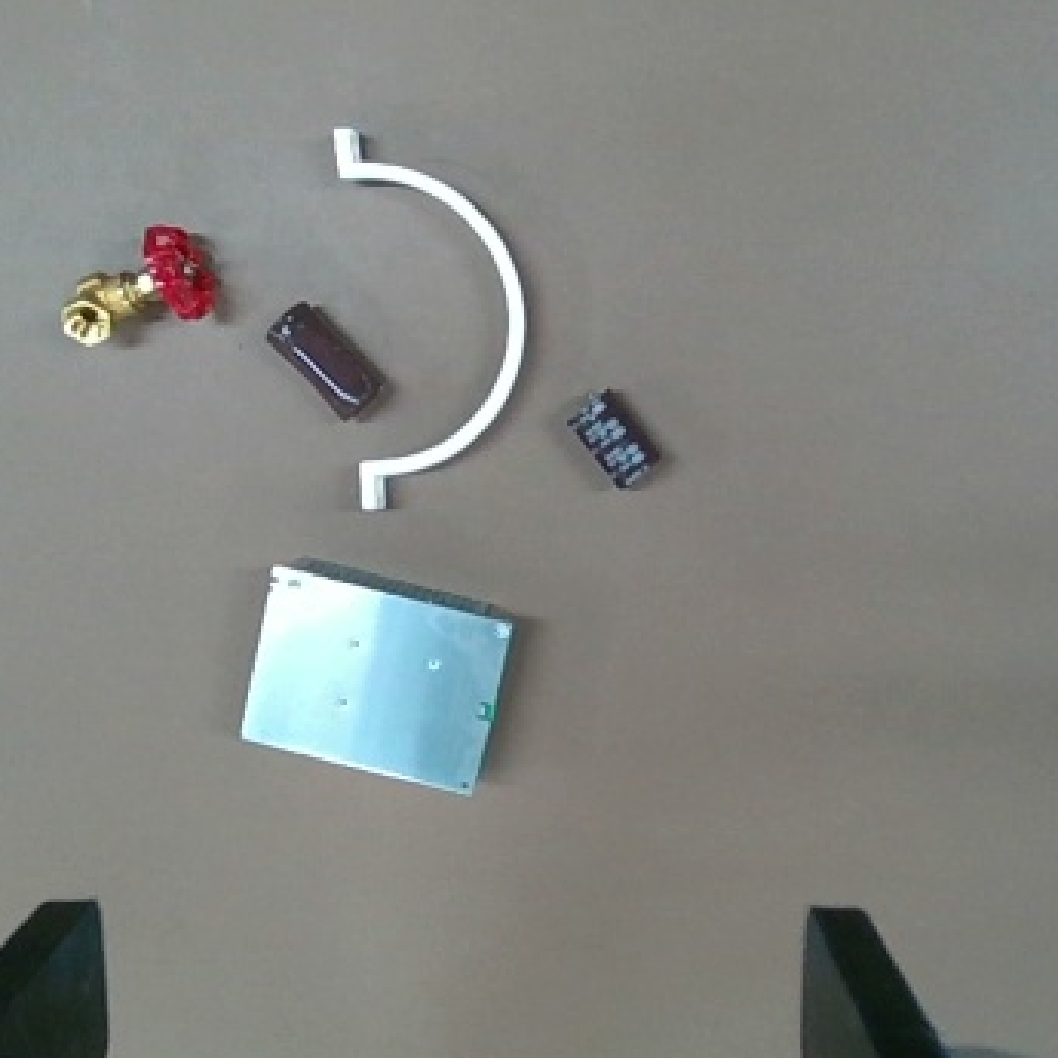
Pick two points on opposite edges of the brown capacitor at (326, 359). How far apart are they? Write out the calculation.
Physical size ≈ 6.5 cm
Opposite edges: (282, 315), (371, 404)
Size in pixels = sqrt((371 - 282)^2 + (404 - 315)^2) = 126 px
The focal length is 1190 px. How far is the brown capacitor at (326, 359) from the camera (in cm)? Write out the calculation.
Distance from the camera = focal length * physical size / size in pixels = 1190 * 6.5 / 126 = 61.4 cm
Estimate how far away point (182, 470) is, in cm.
65.9
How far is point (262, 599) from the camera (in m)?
0.667
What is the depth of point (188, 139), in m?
0.633
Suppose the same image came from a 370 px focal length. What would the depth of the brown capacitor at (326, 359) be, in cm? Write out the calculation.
Distance from the camera = focal length * physical size / size in pixels = 370 * 6.5 / 126 = 19.1 cm
